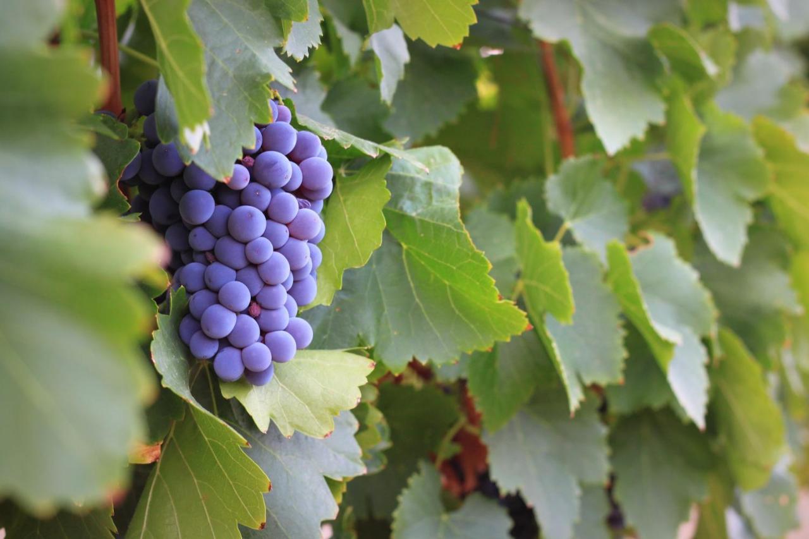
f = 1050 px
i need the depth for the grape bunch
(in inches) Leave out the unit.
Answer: 22.5
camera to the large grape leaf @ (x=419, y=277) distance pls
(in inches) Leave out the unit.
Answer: 25.8
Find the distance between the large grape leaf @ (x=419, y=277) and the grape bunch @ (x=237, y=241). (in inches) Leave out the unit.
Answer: 5.2
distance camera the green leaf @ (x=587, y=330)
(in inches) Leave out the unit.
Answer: 31.1
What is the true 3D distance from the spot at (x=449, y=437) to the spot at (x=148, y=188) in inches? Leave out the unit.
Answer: 13.6
